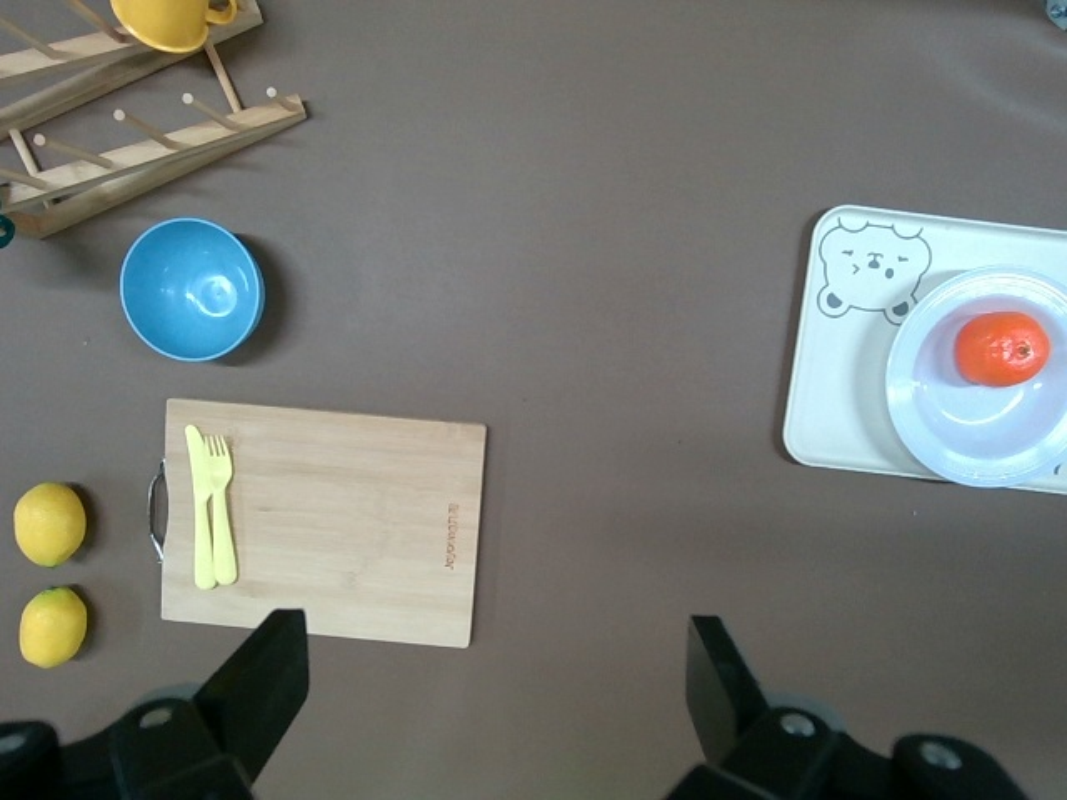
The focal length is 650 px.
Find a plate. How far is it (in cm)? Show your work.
Pixel: (972, 434)
Edges: (976, 269), (976, 485)
Span in the image = 485 - 269 = 216 px
Real span ≈ 22.2 cm
Depth = focal length × real span / span in the image = 650 × 22.2 / 216 = 66.8 cm
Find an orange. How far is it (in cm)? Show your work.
Pixel: (1002, 349)
Edges: (1001, 312), (1001, 385)
Span in the image = 385 - 312 = 73 px
Real span ≈ 7.0 cm
Depth = focal length × real span / span in the image = 650 × 7.0 / 73 = 62.3 cm
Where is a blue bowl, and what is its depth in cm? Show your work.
Pixel: (190, 282)
Edges: (147, 232), (233, 347)
Span in the image = √((233 - 147)² + (347 - 232)²) = 144 px
Real span ≈ 13.0 cm
Depth = focal length × real span / span in the image = 650 × 13.0 / 144 = 58.7 cm
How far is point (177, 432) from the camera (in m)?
0.67
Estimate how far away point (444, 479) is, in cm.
66.7
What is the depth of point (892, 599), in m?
0.69
